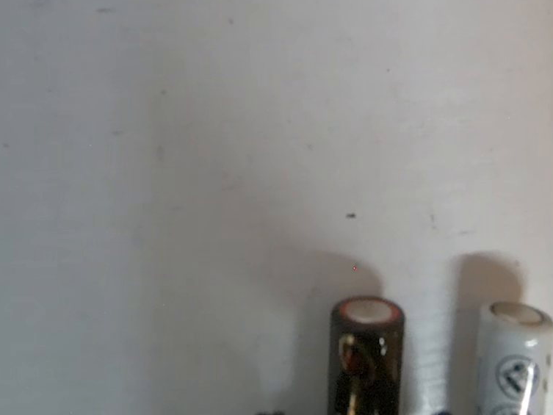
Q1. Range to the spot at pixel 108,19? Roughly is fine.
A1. 89 millimeters

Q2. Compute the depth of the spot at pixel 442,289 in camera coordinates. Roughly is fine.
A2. 98 millimeters

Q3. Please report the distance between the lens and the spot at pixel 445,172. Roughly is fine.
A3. 92 millimeters

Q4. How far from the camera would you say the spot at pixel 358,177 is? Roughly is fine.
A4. 94 millimeters

